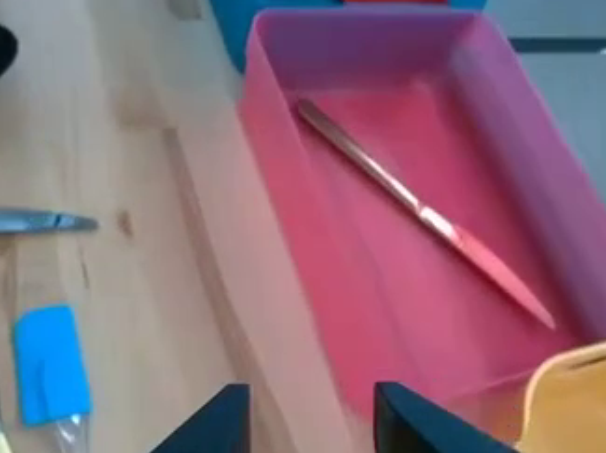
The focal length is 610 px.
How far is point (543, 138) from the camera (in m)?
0.403
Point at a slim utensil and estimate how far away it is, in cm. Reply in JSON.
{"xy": [457, 237], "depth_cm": 40.3}
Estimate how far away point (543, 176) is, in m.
0.407
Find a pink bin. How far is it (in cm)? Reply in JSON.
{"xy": [411, 71], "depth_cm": 45.0}
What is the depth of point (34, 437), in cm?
29.1
